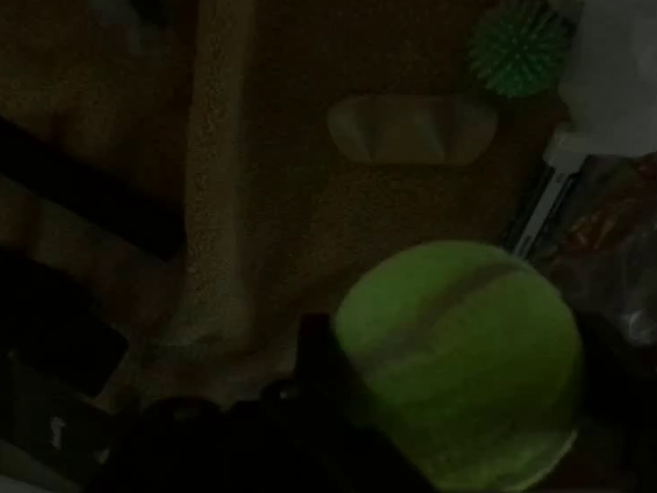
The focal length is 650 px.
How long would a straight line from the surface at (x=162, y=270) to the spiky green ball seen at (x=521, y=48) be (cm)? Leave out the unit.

22.2

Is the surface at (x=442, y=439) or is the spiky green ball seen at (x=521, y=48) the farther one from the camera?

spiky green ball seen at (x=521, y=48)

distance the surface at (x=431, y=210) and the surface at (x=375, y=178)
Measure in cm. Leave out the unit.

3.2

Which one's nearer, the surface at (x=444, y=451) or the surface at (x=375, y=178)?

surface at (x=444, y=451)

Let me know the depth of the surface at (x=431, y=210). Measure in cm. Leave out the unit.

32.1

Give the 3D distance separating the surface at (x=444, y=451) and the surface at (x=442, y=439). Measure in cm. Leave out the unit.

0.3

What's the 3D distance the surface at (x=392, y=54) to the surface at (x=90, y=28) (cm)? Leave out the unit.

14.4

